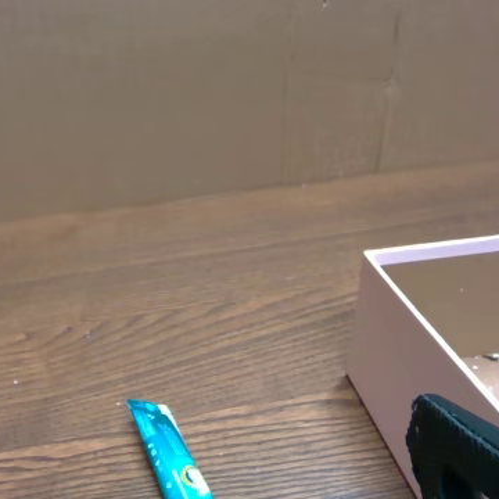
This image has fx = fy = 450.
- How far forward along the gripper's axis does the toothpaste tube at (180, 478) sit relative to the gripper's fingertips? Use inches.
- 3.6in
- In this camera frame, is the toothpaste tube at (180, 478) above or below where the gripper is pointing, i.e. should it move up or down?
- down
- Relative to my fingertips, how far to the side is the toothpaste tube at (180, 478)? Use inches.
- left 0.2in
